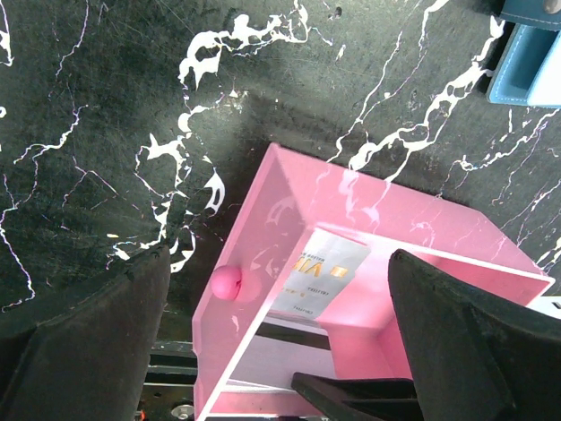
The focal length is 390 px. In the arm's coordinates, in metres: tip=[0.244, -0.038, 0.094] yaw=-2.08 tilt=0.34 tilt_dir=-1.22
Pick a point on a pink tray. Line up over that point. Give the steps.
Pink tray: at (307, 194)
Spot straight below the gripper: (246, 158)
Offset right in the picture ≈ 0.022 m
Offset up in the picture ≈ 0.001 m
Picture right, in the arm's axes = (cos(yaw), sin(yaw)) = (cos(-2.08), sin(-2.08)) = (-0.487, -0.873)
Picture up, in the arm's axes = (-sin(yaw), cos(yaw)) = (0.873, -0.487)
Move = offset right * picture right + offset up * picture up = 0.022 * (-0.487, -0.873) + 0.001 * (0.873, -0.487) = (-0.010, -0.020) m
Goal = tip + move = (0.244, -0.038) + (-0.010, -0.020) = (0.234, -0.058) m
Distance to move = sqrt((-0.010)^2 + (-0.020)^2) = 0.022 m
Lined up to begin with (within 0.02 m)? 0.022 >= 0.02, so no
